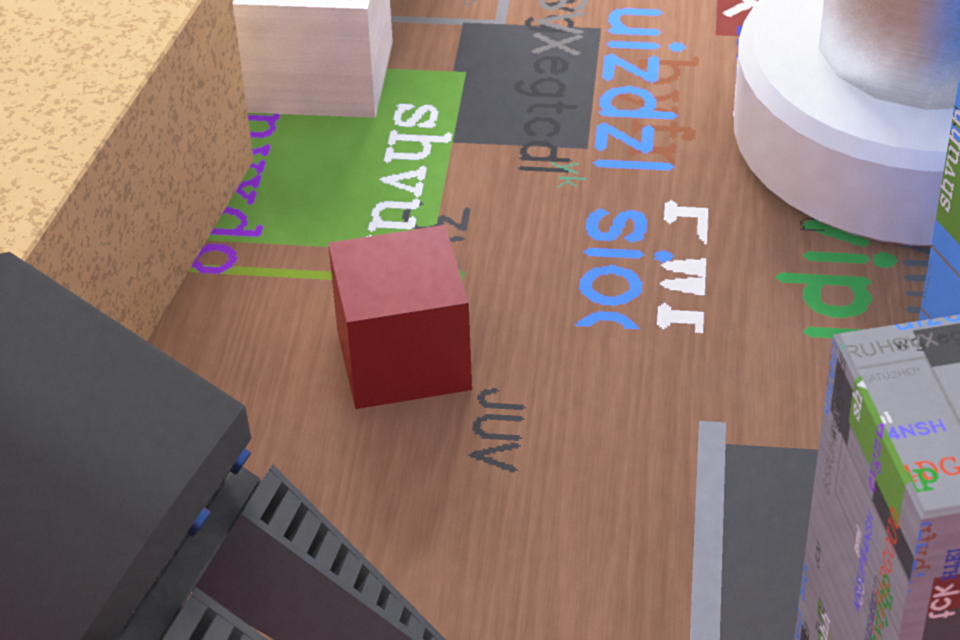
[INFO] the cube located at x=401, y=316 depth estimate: 20.6 in.
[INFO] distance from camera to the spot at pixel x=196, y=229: 23.0 in.
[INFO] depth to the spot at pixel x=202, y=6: 22.1 in.
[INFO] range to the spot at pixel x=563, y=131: 24.8 in.
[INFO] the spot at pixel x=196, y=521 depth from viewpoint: 12.8 in.
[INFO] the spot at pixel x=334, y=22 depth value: 24.2 in.
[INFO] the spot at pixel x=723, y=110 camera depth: 25.0 in.
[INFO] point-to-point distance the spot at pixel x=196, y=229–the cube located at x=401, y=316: 3.6 in.
